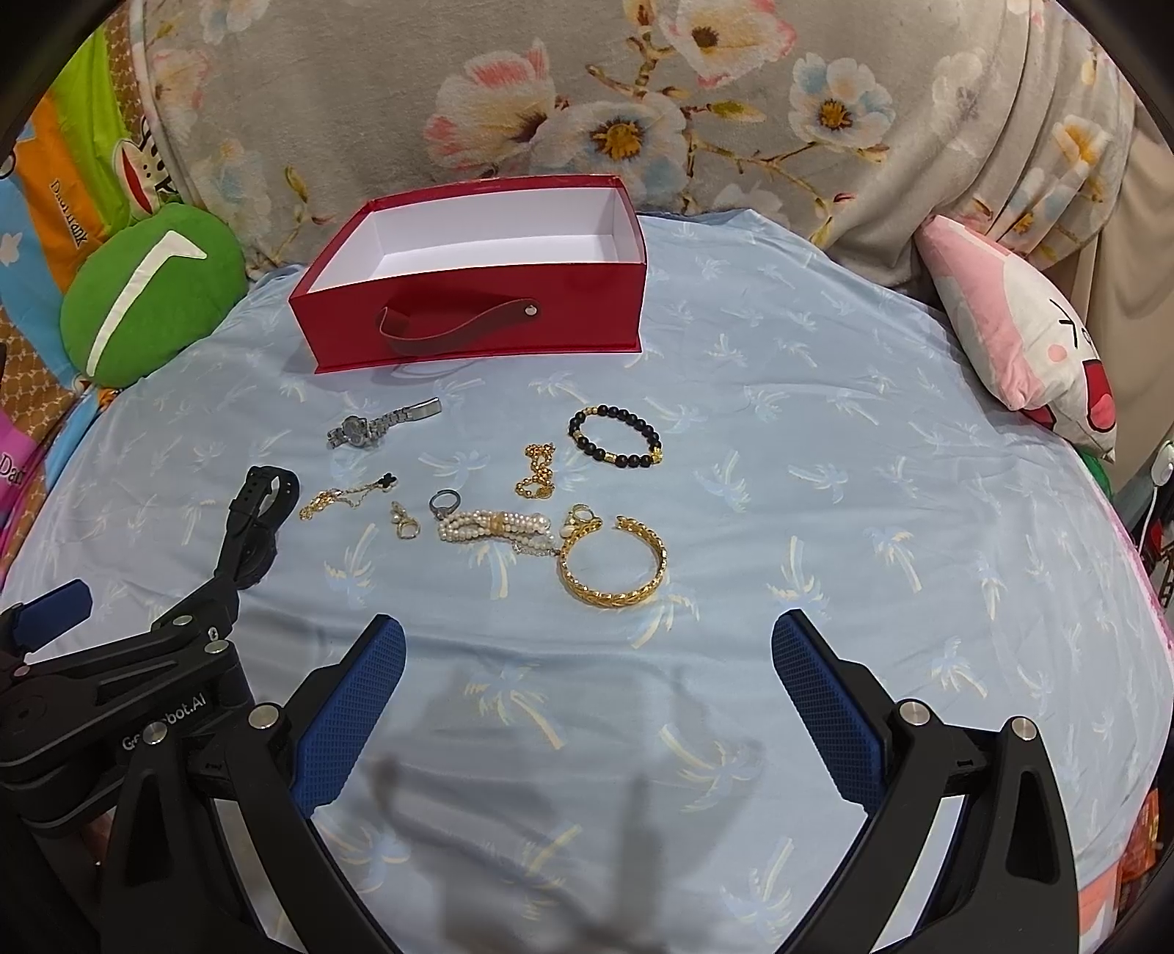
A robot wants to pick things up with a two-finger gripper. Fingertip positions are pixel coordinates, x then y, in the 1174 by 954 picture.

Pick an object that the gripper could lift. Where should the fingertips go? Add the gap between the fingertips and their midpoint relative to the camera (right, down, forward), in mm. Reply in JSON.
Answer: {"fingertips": [[363, 410], [363, 459]], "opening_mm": 62, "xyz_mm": [-175, -46, 319]}

